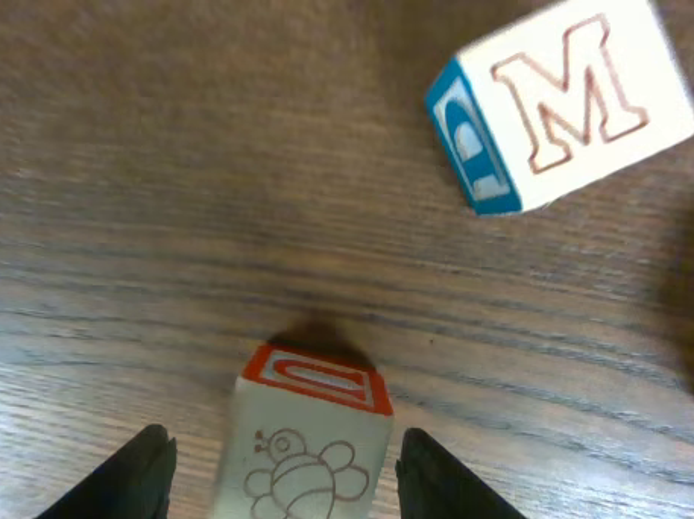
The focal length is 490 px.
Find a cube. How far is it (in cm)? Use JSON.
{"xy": [558, 100], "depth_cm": 8.3}
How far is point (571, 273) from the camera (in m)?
0.114
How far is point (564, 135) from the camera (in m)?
0.084
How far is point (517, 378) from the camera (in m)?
0.117
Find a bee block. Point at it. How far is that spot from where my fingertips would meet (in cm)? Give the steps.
Where the fingertips would meet: at (281, 452), depth ~ 9.5 cm
Bee block: at (312, 407), depth ~ 9.2 cm
Forward = object depth - fingertip depth = 9.2 - 9.5 = -0.3 cm
Right of the fingertips ~ 0.6 cm
Down from the fingertips ~ -0.9 cm
Distance = sqrt(forward**2 + right**2 + down**2) = sqrt((-0.3)**2 + 0.6**2 + (-0.9)**2) = 1.1 cm
